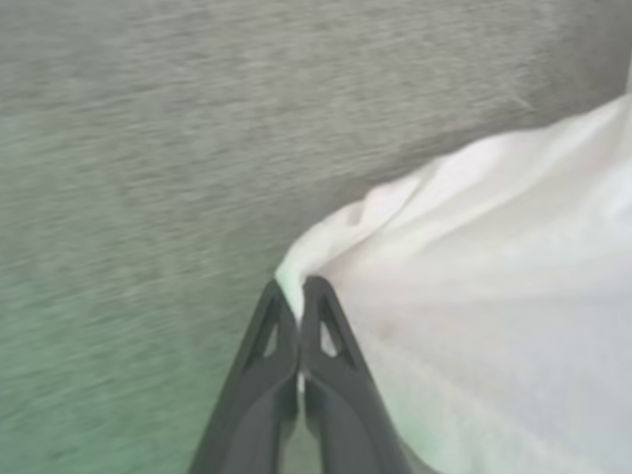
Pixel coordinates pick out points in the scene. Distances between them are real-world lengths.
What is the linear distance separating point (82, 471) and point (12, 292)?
0.038 m

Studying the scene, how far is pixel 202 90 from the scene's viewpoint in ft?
0.331

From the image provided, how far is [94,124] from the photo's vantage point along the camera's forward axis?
0.097m

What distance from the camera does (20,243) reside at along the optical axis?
0.095m

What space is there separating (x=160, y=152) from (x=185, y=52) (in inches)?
0.85

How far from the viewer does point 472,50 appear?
111 mm

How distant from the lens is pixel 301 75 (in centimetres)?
10.4

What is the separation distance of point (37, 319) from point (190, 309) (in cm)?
2.9

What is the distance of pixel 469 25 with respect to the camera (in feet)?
0.365

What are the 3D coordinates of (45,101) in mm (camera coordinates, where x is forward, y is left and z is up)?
(96, 54, 27)

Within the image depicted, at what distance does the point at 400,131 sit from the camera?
108mm

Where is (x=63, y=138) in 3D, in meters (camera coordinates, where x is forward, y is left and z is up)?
(0.096, 0.050, 0.019)

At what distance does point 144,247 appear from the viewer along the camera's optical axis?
99 mm

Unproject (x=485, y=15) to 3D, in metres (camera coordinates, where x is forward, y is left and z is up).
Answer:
(0.112, -0.039, 0.051)

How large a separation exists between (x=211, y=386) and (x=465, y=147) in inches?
2.84

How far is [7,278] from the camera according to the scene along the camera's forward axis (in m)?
0.095

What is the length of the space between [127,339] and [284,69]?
2.51 inches

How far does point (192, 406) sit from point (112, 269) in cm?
3.2
